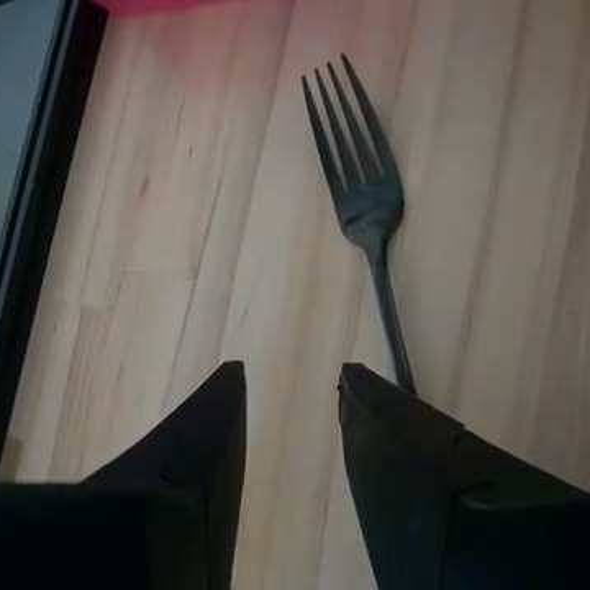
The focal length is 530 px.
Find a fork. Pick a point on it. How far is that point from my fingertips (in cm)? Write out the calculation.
Where the fingertips would meet: pixel (303, 392), depth ≈ 11.0 cm
Fork: pixel (366, 186), depth ≈ 19.1 cm
Ahead = object depth - fingertip depth = 19.1 - 11.0 = 8.1 cm
Right of the fingertips ≈ 3.0 cm
Down from the fingertips ≈ -6.0 cm
Distance = sqrt(ahead^2 + right^2 + down^2) = sqrt(8.1^2 + 3.0^2 + (-6.0)^2) = 10.5 cm
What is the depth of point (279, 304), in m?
0.206
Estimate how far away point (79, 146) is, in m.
0.297
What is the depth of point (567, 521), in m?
0.043
